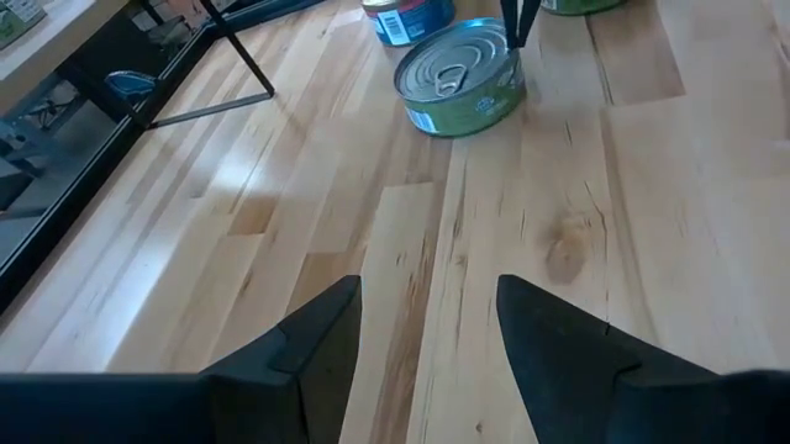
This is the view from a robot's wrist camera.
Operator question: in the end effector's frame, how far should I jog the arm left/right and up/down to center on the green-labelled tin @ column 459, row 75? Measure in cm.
Shift 2.9 centimeters to the right and 5.8 centimeters up.
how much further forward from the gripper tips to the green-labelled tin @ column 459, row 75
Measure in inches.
Close to 6.8 inches.
